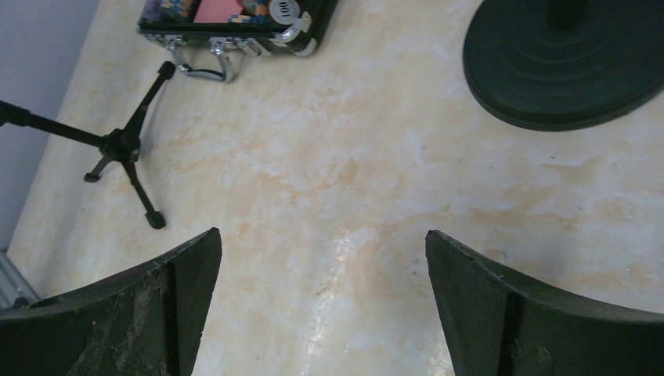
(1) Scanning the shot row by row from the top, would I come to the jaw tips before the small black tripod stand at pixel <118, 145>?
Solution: No.
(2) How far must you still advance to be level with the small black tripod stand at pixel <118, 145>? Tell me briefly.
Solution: The small black tripod stand at pixel <118, 145> is 8.5 in ahead.
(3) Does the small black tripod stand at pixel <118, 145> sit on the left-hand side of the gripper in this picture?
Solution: yes
